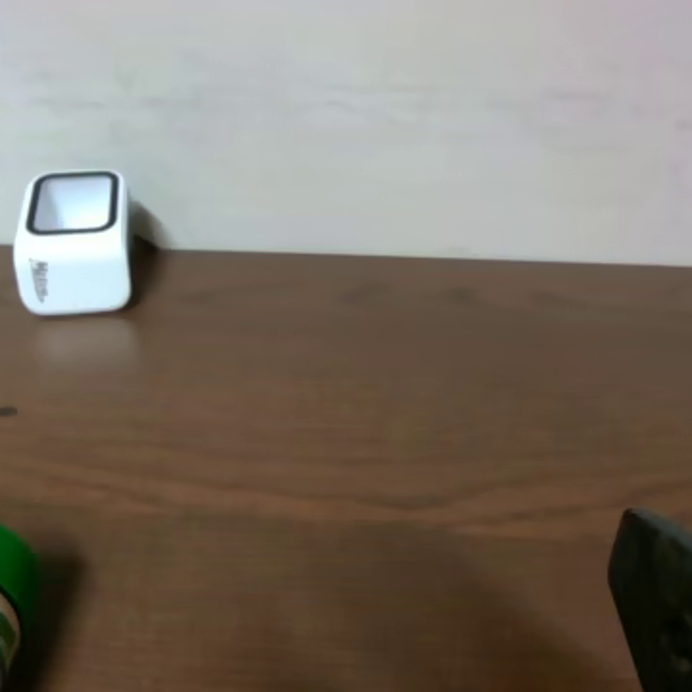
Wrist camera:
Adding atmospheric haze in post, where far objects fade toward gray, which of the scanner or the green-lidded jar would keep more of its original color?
the green-lidded jar
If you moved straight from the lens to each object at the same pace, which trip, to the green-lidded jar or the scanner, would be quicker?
the green-lidded jar
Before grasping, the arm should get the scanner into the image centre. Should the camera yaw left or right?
left
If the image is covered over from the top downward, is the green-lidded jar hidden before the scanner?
no
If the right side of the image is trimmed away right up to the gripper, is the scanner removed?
no
